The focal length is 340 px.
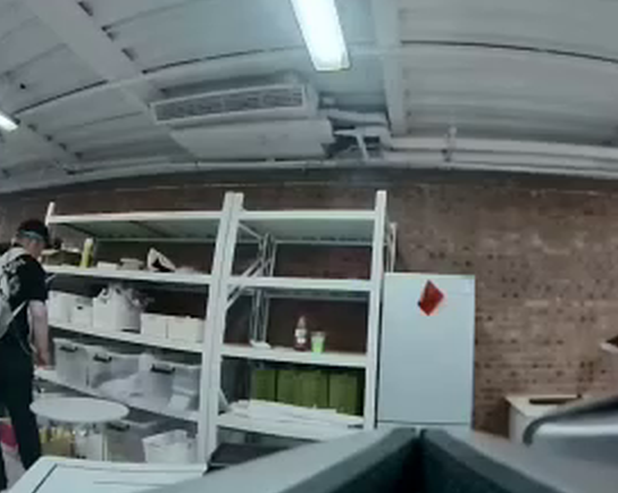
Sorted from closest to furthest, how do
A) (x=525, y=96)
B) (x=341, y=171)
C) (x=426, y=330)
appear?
(x=426, y=330)
(x=525, y=96)
(x=341, y=171)

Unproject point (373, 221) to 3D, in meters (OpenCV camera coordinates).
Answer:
(0.386, -0.154, 2.057)

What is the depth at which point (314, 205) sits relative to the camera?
289.7 centimetres

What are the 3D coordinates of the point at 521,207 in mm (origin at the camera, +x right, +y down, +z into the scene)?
(1647, -326, 2342)

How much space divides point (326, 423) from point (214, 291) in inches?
40.93

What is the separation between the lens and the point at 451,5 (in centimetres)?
158.7

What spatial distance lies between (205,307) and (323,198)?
1.33 m

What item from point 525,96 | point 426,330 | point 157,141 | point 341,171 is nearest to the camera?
point 426,330

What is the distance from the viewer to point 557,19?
1.41 metres

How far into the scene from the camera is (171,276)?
7.682 ft

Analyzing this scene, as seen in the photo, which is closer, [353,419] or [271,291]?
[353,419]

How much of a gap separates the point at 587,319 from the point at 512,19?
216.5 cm

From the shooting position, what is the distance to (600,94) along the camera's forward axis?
70.31 inches

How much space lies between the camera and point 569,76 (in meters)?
1.76

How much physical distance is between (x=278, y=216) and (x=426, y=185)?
1243 mm

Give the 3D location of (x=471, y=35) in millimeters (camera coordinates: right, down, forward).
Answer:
(910, -1315, 1742)

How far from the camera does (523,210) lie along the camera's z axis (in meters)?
2.33

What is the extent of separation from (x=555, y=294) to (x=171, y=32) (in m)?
3.29

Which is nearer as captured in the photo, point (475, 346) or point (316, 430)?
point (316, 430)

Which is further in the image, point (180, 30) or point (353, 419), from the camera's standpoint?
point (180, 30)

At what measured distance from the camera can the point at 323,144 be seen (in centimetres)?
268.0

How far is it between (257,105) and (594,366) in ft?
10.25

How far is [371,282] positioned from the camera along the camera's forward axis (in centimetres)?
190.0
